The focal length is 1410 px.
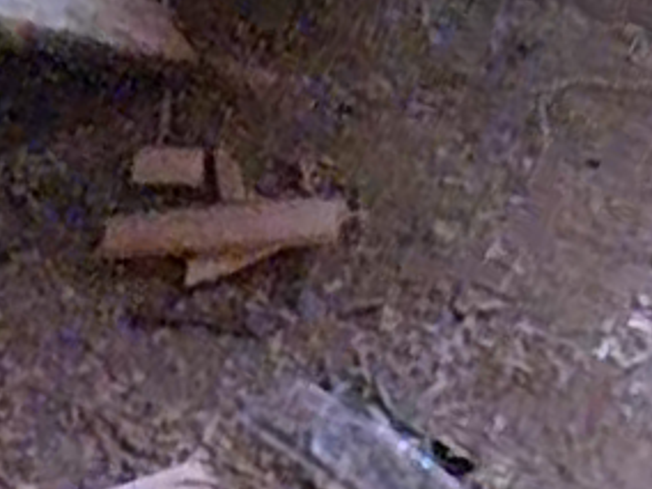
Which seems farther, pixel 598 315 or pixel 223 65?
pixel 223 65

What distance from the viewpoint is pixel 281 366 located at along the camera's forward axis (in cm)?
76.3

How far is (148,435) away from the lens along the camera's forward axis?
2.402 ft

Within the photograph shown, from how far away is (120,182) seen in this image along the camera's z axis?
2.798 feet

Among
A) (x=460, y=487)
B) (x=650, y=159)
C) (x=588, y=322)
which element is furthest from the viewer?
(x=650, y=159)

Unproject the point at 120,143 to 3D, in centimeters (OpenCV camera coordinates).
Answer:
(-12.8, -6.3, 86.9)

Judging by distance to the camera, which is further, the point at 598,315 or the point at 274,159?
the point at 274,159

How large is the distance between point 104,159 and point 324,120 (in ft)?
0.477

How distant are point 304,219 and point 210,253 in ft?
0.197

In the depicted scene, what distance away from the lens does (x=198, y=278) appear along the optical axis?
0.803 meters

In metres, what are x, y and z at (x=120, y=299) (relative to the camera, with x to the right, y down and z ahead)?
(-0.116, 0.031, 0.793)

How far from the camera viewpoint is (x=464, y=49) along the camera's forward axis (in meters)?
0.950

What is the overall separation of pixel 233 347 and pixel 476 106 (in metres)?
0.252

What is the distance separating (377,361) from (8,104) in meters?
0.297

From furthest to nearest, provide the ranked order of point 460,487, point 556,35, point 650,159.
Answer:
point 556,35
point 650,159
point 460,487

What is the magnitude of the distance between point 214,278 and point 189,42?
21.5cm

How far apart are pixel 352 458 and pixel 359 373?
2.21 inches

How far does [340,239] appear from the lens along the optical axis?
0.827 metres

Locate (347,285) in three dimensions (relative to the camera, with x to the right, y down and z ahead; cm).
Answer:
(1.2, 2.4, 80.9)

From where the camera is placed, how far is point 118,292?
79.6cm

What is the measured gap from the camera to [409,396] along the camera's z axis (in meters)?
0.751

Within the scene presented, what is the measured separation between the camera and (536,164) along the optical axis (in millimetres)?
877

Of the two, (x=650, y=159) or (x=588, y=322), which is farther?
(x=650, y=159)
